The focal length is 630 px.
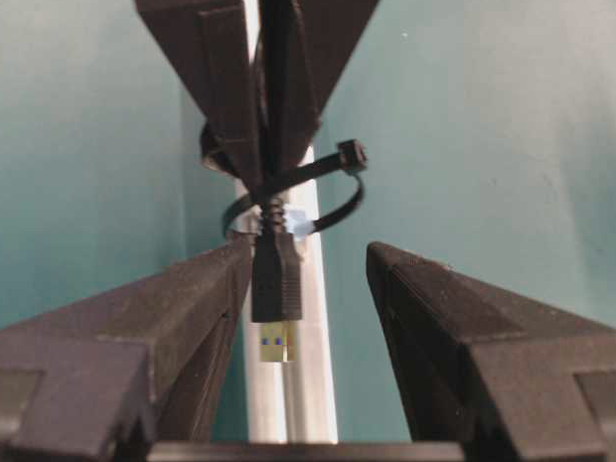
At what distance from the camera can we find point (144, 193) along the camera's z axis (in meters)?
0.26

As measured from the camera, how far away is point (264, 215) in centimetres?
19.7

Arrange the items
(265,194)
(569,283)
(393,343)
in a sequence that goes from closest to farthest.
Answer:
1. (393,343)
2. (265,194)
3. (569,283)

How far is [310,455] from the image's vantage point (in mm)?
67

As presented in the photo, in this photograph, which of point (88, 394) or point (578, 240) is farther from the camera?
point (578, 240)

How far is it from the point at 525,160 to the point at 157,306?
221 mm

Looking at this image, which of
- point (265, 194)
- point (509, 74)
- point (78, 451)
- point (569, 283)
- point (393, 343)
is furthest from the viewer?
point (509, 74)

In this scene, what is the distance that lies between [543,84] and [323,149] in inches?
4.13

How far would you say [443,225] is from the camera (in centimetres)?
26.5

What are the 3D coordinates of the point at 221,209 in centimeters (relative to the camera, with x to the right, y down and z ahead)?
(-3.6, -0.9, 25.9)

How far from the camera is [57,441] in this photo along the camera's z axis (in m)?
0.06

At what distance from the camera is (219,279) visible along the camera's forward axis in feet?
0.38

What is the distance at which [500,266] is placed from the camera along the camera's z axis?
26.2 cm

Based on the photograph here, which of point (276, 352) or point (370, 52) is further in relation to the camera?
point (370, 52)

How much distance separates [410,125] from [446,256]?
5.9 cm

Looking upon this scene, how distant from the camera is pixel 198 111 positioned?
268 mm

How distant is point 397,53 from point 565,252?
11.3 cm

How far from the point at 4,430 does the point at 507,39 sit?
278mm

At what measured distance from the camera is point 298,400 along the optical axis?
8.47 inches

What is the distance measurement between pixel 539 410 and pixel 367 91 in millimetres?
225

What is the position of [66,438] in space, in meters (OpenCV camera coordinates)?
(-0.024, 0.020, 0.062)

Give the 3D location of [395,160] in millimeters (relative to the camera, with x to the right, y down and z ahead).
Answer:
(37, -30, 270)

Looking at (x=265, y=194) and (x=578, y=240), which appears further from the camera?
(x=578, y=240)
